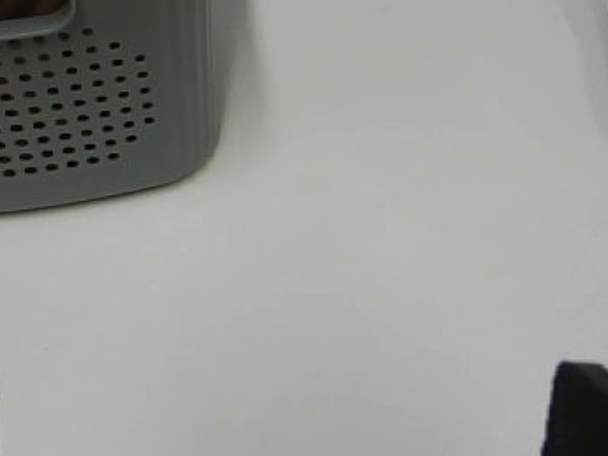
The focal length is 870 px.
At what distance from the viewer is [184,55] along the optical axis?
39.8 cm

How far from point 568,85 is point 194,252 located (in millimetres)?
249

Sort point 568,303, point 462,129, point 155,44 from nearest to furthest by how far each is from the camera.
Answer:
point 155,44
point 568,303
point 462,129

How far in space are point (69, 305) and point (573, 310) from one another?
0.243 meters

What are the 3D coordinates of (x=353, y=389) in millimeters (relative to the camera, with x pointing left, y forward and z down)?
(-22, 397, 73)

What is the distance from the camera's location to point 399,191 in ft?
1.547

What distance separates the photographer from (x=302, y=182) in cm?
47.3

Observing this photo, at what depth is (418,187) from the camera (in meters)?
0.473

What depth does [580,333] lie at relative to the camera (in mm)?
420

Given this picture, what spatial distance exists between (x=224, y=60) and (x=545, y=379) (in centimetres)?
26.7

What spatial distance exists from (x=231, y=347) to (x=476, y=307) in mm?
120

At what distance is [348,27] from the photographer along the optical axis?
0.554 meters

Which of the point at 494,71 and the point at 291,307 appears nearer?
the point at 291,307

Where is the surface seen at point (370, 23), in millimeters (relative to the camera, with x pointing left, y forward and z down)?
(-43, 557, -132)

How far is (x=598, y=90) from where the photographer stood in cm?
52.2

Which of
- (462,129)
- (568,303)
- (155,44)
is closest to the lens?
(155,44)

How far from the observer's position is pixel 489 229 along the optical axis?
456 millimetres

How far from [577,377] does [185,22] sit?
0.306 metres

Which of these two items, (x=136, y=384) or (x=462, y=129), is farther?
(x=462, y=129)

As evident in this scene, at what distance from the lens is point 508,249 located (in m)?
0.449

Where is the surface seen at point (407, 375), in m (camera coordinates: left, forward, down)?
(-0.047, 0.403, 0.068)

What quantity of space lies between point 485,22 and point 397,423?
0.288 meters

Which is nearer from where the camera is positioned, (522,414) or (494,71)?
(522,414)
